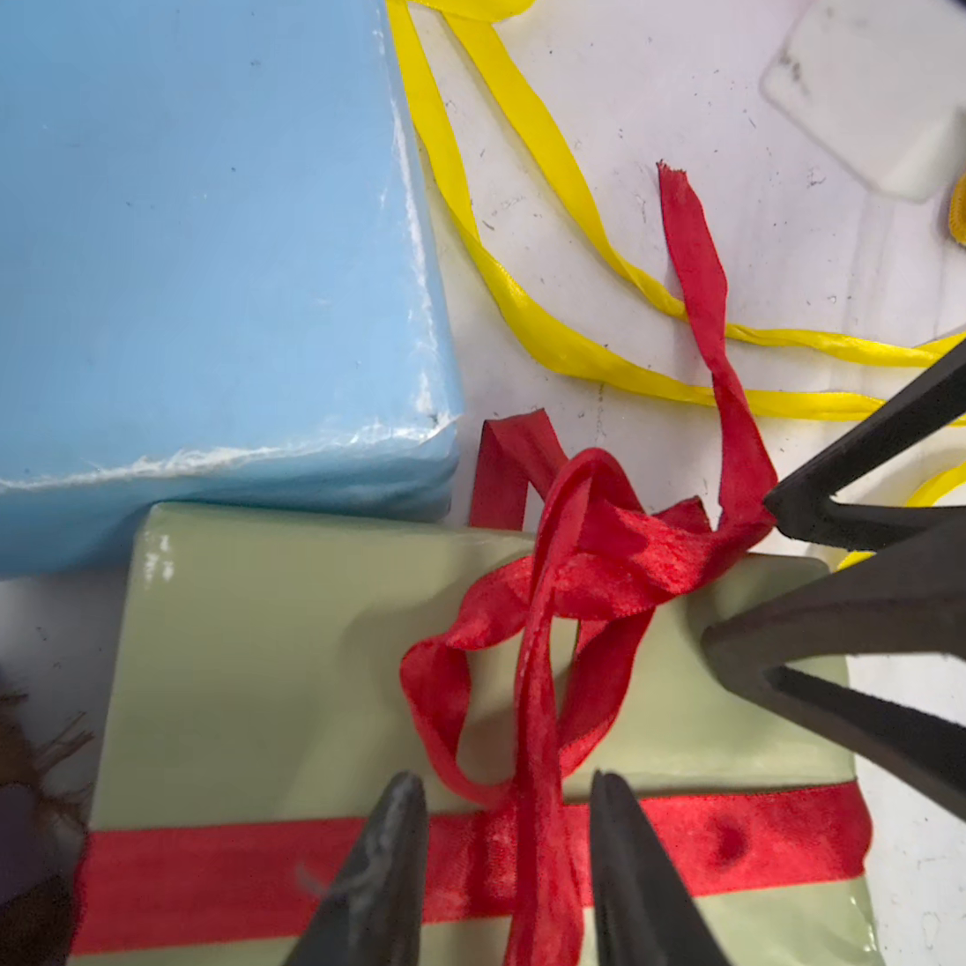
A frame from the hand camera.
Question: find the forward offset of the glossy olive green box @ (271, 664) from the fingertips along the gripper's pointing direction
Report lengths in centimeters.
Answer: I'd say 3.4 cm.

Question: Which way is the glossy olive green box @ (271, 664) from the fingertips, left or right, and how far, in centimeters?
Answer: About 5.3 cm to the left.

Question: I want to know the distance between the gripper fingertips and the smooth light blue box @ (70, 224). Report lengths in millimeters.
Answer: About 140 mm straight-line.

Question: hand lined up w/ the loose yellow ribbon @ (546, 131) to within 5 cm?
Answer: no

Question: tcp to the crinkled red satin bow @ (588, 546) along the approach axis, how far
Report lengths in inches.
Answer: Close to 2.0 in.

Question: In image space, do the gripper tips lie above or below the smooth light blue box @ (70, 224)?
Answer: The gripper tips appear below the smooth light blue box @ (70, 224) in the photo.

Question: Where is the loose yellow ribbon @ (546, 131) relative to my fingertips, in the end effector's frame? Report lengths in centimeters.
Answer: Measured from the fingertips in the tool frame, the loose yellow ribbon @ (546, 131) lies 1.2 cm to the right, 9.4 cm up and 21.0 cm forward.

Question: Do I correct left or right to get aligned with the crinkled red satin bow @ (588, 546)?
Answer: It's right for the crinkled red satin bow @ (588, 546).

